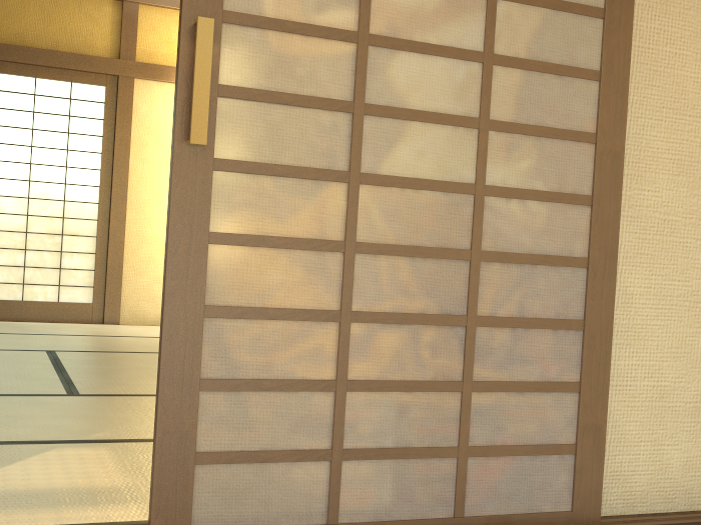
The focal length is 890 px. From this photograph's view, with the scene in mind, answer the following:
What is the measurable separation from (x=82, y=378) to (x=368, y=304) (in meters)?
2.85

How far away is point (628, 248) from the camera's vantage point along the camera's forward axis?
2768 millimetres

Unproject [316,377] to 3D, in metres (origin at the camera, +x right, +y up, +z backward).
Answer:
(-0.09, -0.30, -2.28)

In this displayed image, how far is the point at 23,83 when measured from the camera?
7.61 meters

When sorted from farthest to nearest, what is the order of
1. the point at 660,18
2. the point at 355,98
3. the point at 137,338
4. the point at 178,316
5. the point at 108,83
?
the point at 108,83
the point at 137,338
the point at 660,18
the point at 355,98
the point at 178,316

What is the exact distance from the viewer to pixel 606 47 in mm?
2580

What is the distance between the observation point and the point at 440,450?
2.42 meters

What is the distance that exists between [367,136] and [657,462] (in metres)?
1.44

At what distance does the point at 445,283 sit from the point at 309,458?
0.59 metres

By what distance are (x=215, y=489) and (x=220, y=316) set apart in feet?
1.41

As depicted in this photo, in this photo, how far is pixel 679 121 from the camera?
2.83 m

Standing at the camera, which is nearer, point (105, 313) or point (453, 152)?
point (453, 152)

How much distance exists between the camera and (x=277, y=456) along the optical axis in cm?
224

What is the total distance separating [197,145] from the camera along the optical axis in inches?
83.2

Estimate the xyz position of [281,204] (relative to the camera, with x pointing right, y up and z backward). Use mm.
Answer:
(-173, 146, -2229)

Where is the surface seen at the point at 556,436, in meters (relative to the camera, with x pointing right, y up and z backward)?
(0.59, -0.50, -2.57)

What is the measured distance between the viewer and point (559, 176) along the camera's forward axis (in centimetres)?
254

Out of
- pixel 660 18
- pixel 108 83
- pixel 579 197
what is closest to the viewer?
pixel 579 197

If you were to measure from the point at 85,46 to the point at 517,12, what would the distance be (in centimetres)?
613

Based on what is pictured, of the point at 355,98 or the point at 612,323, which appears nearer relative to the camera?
the point at 355,98

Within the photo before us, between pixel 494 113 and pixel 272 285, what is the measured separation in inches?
31.0

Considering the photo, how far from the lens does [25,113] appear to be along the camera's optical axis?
762 centimetres

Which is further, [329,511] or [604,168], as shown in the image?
[604,168]
